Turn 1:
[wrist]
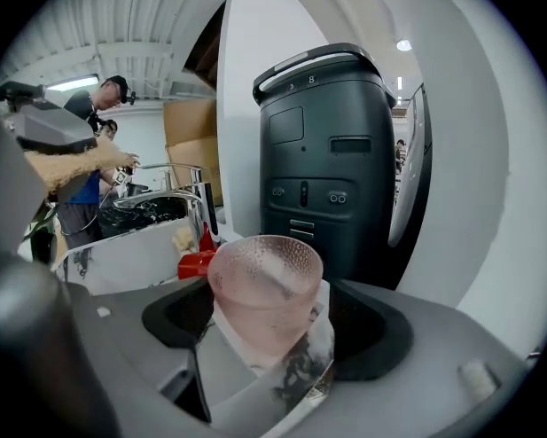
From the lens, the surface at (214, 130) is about 30.6 inches away.
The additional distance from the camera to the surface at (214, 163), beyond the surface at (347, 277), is 15.5 inches.
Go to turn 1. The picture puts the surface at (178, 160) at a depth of 27.5 inches.
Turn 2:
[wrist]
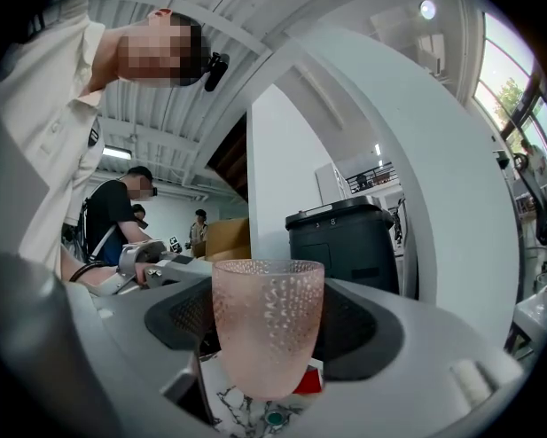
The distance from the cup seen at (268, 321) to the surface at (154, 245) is 7.9 inches.
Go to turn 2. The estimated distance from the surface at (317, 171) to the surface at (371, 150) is 184.6 inches.
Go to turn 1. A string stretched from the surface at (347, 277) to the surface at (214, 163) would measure 39.9 inches.
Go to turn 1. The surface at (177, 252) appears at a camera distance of 14.3 inches.
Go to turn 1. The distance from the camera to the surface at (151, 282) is 12.3 inches.
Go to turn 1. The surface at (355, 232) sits 15.8 inches from the camera.
